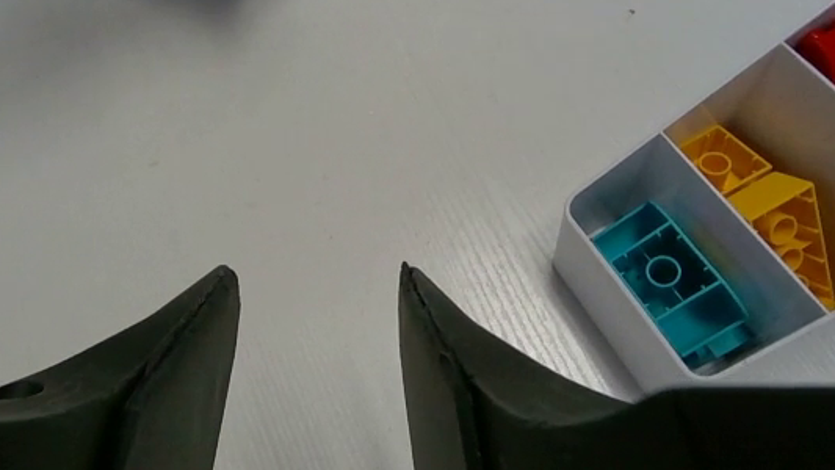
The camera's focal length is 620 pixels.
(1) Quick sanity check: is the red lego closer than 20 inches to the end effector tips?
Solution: yes
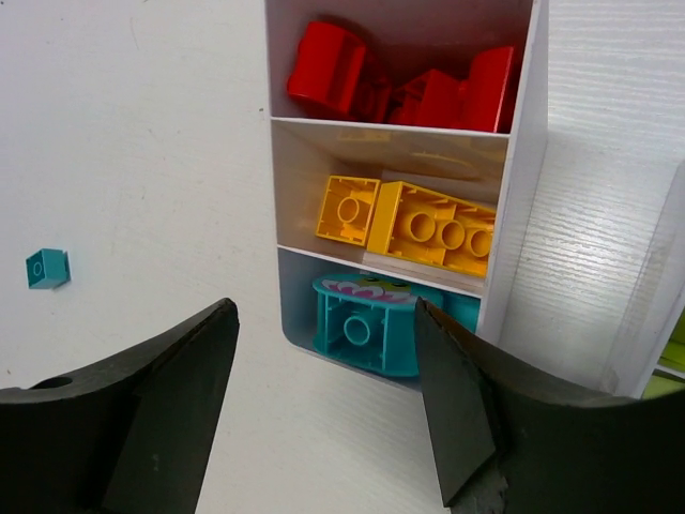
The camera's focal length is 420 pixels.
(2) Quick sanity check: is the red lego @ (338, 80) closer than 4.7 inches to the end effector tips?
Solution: yes
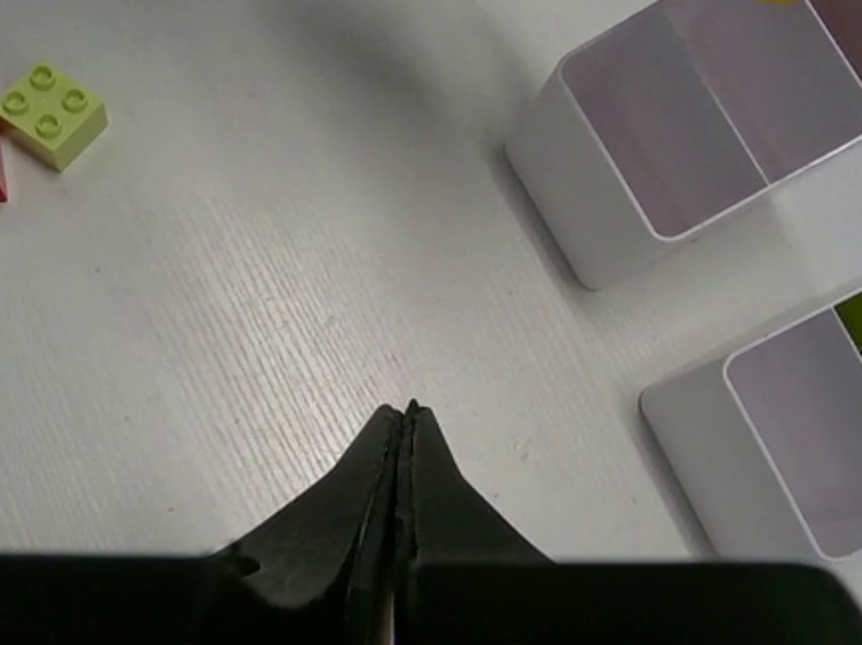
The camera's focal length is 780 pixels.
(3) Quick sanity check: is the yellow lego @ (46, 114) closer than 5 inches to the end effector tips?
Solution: no
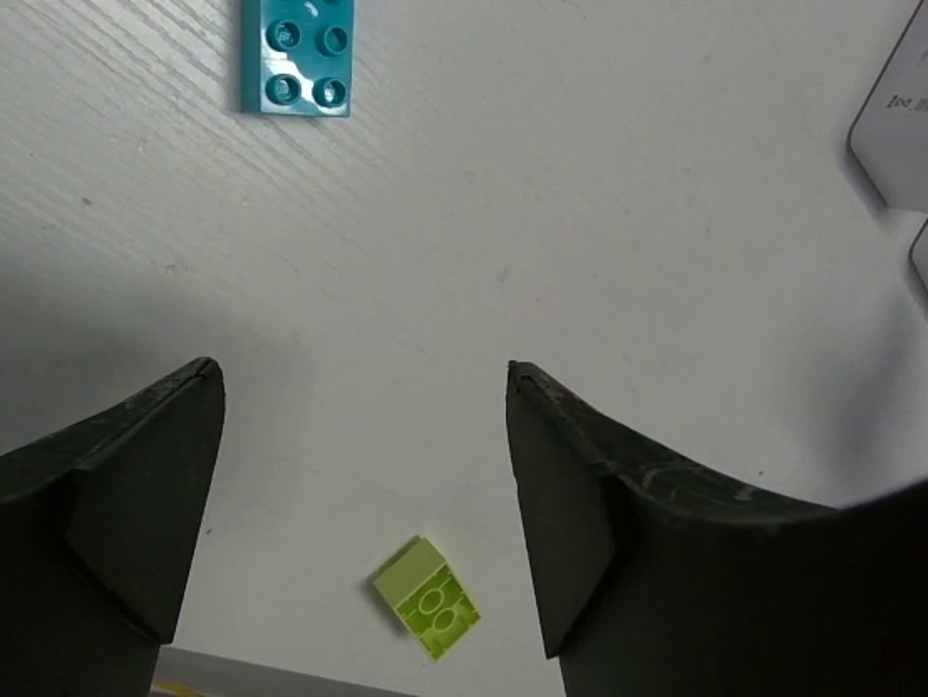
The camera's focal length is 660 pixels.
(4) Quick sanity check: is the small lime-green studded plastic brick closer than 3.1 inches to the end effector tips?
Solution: no
